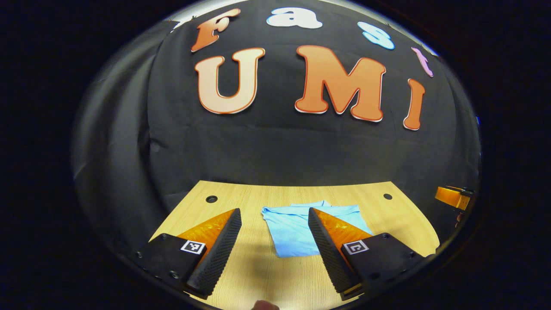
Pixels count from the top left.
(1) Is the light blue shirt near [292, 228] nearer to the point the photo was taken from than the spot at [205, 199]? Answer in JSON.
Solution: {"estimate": true}
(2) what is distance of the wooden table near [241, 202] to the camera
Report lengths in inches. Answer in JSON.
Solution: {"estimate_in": 21.6}
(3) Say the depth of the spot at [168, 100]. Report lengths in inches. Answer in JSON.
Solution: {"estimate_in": 18.1}
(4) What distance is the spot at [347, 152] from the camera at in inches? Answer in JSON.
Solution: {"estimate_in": 21.6}
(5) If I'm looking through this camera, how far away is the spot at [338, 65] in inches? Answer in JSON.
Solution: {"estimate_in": 14.2}
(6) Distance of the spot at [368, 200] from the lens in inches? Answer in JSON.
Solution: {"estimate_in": 19.9}
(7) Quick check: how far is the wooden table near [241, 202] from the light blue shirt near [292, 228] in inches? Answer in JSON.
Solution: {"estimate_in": 10.1}
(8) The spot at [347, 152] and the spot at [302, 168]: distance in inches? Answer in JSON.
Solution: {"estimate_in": 8.6}
